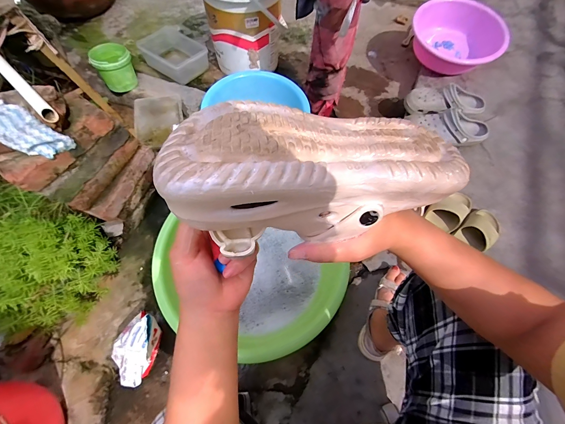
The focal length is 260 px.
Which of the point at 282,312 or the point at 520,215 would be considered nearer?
the point at 282,312

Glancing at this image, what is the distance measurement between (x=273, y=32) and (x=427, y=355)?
112.7 centimetres

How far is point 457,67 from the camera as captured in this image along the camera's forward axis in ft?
3.698

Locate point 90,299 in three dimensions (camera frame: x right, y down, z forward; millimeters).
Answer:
(-478, 217, 658)

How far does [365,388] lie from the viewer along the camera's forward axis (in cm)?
67.0

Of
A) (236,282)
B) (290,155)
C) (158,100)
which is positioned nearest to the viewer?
(290,155)

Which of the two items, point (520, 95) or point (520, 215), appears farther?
point (520, 95)

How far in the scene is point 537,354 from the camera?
0.254 m

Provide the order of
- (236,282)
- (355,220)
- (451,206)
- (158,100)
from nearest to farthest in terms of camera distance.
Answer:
(355,220)
(236,282)
(451,206)
(158,100)

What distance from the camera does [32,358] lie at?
0.654 m

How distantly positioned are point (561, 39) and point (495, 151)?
1007mm

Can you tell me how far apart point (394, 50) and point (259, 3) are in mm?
846

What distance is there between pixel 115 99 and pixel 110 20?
1.795 feet

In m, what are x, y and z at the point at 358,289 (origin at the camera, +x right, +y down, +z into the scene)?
(0.224, 0.230, 0.782)

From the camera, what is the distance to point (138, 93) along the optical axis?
39.41 inches

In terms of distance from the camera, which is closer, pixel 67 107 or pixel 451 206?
pixel 67 107

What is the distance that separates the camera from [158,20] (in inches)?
51.80

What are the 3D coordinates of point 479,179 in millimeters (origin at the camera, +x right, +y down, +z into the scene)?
(680, -111, 913)

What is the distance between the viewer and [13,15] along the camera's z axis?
2.037ft

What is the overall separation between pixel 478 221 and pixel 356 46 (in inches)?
40.63

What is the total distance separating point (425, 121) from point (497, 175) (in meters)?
0.310

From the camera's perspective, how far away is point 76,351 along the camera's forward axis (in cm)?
69.6

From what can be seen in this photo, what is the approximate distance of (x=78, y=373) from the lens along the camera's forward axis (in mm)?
684
